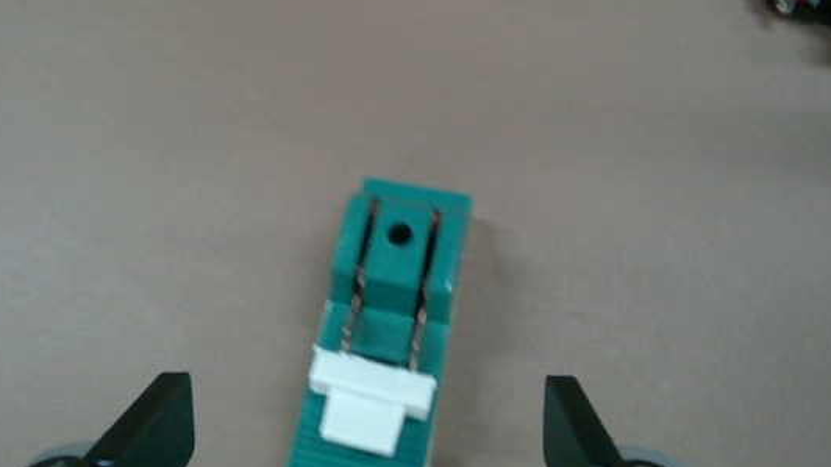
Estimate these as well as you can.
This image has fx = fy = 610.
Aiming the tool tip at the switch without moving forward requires 0.8 cm to the right and 3.0 cm up.
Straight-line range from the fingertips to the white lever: 2.1 cm.
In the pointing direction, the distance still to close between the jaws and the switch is 3.7 cm.
